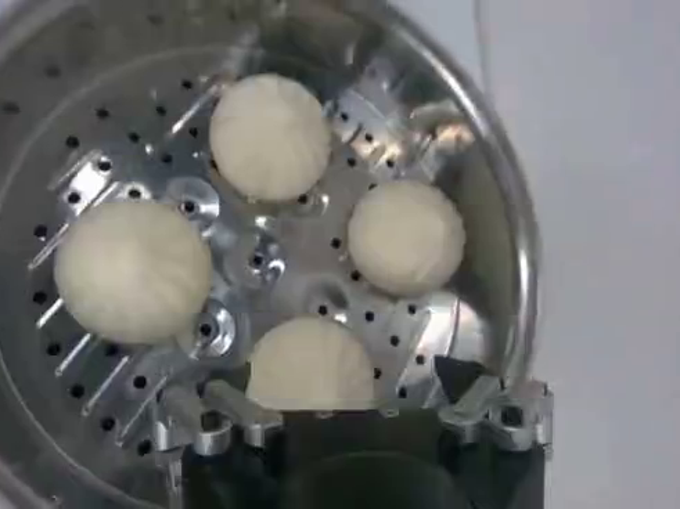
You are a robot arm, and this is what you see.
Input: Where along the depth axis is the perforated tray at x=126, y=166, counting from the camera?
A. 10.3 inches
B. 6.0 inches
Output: A. 10.3 inches
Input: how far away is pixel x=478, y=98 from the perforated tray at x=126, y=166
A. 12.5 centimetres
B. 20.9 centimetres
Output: B. 20.9 centimetres
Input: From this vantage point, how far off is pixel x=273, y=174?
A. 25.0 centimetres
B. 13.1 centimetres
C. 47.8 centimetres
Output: A. 25.0 centimetres
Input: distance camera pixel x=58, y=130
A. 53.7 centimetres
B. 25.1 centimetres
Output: B. 25.1 centimetres
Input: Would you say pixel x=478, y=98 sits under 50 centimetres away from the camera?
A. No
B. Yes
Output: B. Yes
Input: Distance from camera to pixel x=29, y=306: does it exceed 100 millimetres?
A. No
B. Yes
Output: B. Yes
